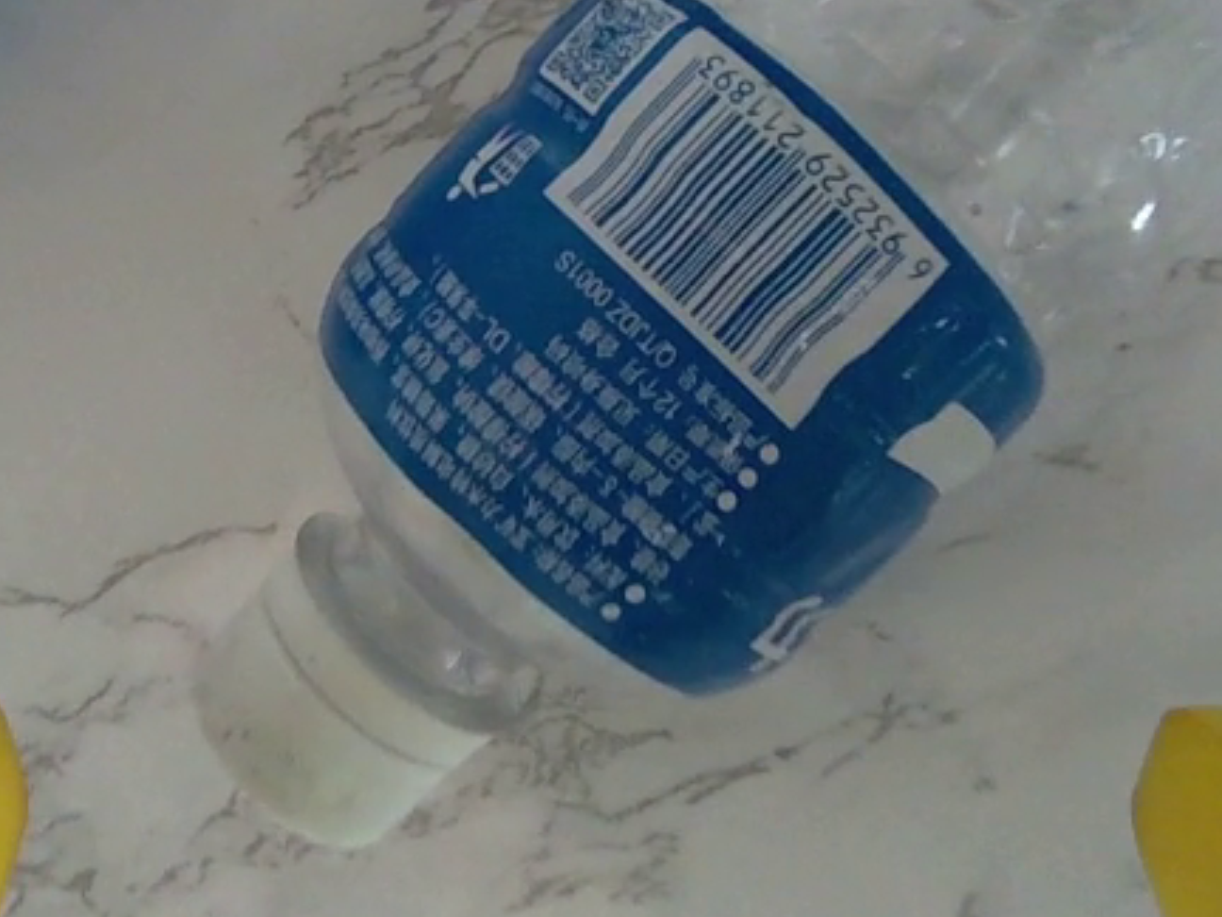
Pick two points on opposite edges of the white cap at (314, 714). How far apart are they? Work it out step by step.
Actual size ≈ 2.8 cm
Edge pixels: (227, 629), (412, 809)
Apparent size = √((412 − 227)² + (809 − 629)²) = 258 px
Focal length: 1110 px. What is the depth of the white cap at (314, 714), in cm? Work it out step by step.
Depth = focal length × actual size ÷ apparent size = 1110 × 2.8 ÷ 258 = 12.0 cm
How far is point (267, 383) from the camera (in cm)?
16.4
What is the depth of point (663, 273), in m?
0.090
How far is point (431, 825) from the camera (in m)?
0.159
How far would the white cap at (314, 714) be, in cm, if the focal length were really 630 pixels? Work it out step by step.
Depth = focal length × actual size ÷ apparent size = 630 × 2.8 ÷ 258 = 6.8 cm
